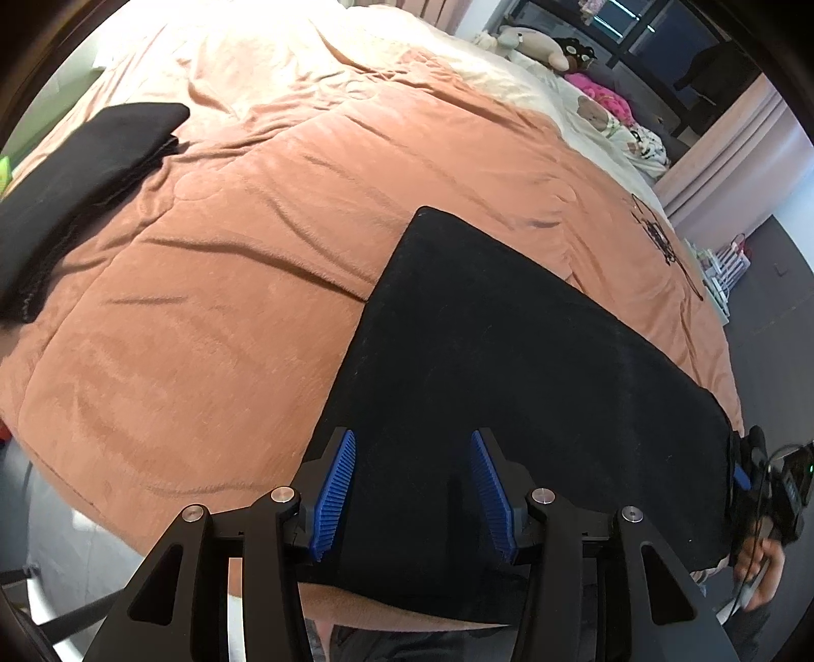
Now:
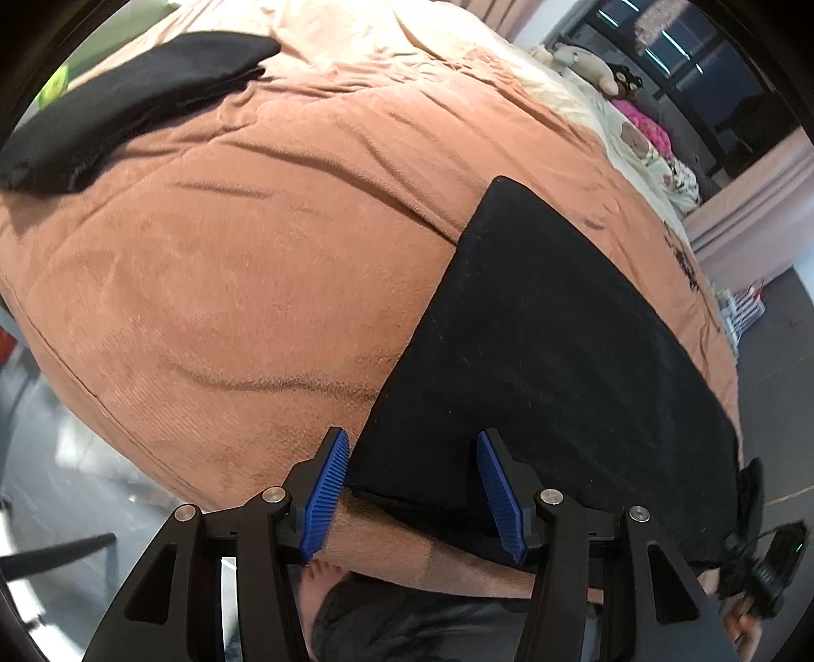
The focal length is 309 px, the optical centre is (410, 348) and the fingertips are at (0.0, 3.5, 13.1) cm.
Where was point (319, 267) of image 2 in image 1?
[233, 370]
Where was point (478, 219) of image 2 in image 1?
[393, 267]
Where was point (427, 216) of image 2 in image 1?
[336, 281]
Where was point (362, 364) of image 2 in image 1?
[277, 461]
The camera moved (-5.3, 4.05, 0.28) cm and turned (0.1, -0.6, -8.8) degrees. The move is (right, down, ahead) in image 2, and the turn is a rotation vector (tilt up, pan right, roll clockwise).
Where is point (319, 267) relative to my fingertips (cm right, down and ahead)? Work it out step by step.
Same point in image 1: (233, 370)
Lens distortion: too large to triangulate
Estimated depth ≈ 15.6 cm
Right of the camera ≈ -4.9 cm
Down from the camera ≈ -4.3 cm
From the fingertips = (right, down, depth) - fingertips = (-4.9, -4.3, 15.6) - (0.0, 3.5, 13.1) = (-4.9, -7.8, 2.5) cm
Between the fingers? no
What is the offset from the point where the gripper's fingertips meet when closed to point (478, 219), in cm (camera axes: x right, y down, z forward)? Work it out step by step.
Same point in image 1: (393, 267)
Lens distortion: too large to triangulate
Estimated depth ≈ 19.0 cm
Right of the camera ≈ 4.6 cm
Down from the camera ≈ -8.6 cm
From the fingertips = (right, down, depth) - fingertips = (4.6, -8.6, 19.0) - (0.0, 3.5, 13.1) = (4.6, -12.1, 5.9) cm
Between the fingers? no
